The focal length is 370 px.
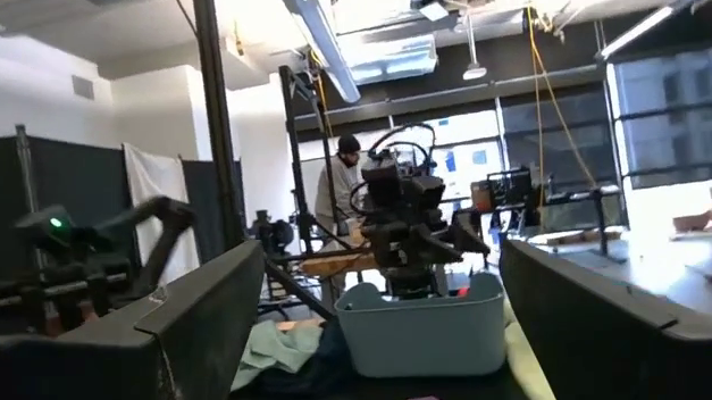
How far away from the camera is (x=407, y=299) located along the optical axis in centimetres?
74.4

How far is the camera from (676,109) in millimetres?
4513

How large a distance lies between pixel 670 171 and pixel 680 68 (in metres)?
1.245

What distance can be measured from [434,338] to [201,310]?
21.76 inches

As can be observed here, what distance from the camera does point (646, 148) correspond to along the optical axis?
4626 mm

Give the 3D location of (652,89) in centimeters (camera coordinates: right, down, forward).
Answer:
(371.3, -138.6, 456.2)

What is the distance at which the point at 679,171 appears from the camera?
14.900ft

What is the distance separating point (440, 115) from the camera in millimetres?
5146

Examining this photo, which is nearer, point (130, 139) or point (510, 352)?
point (510, 352)

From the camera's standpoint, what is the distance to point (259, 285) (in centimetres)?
10.4

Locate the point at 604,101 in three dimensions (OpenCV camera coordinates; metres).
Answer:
(3.230, -1.275, 4.739)

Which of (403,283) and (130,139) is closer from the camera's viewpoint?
(403,283)

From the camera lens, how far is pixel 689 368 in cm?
5.4

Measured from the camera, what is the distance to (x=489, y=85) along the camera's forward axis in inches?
197.37

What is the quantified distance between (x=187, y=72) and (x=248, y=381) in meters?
4.192

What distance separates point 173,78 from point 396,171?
429.3 cm
